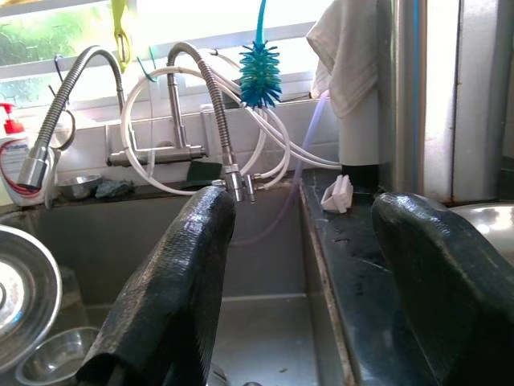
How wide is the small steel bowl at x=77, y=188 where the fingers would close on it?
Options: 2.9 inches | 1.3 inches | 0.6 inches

2.9 inches

